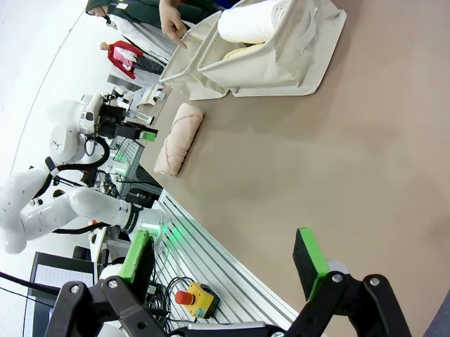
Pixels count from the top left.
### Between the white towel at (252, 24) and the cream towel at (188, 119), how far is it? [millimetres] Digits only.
359

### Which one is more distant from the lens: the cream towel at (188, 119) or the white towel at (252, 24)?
cream towel

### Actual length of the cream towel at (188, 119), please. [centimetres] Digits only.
20.9

